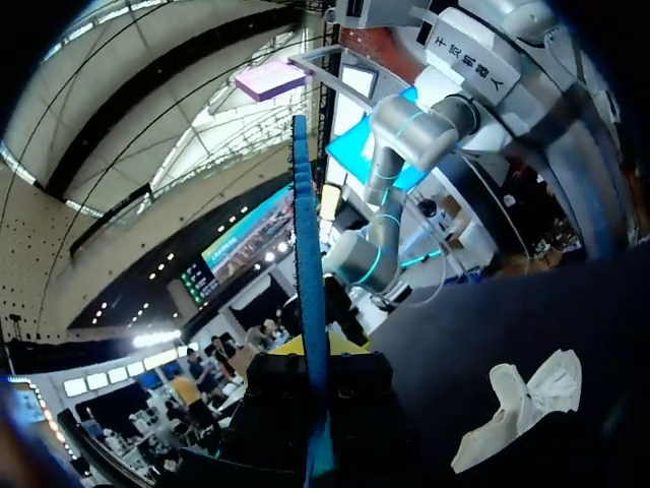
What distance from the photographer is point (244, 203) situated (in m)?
6.353

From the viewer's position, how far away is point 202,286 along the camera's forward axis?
6.192 m

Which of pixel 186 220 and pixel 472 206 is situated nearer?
pixel 472 206

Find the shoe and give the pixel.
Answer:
(520, 405)

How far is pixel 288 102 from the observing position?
4407 millimetres

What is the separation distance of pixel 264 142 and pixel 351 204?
10.087 feet

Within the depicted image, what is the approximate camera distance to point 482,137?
45.6 centimetres

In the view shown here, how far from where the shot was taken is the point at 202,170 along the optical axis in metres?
4.958

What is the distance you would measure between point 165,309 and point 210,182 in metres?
4.511

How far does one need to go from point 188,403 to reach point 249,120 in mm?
6824

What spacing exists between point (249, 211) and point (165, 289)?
13.129 ft

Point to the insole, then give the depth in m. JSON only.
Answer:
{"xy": [308, 295], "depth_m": 0.066}

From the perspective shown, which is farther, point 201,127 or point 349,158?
point 201,127

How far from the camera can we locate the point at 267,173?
234.18 inches

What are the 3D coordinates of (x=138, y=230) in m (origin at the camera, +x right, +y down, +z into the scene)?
(-5.262, -0.540, 4.441)

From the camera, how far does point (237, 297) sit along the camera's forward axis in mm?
6474

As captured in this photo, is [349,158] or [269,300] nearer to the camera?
[349,158]

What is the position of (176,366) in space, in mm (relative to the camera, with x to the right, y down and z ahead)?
(-4202, 3355, 4404)

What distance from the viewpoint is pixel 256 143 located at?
206.29 inches
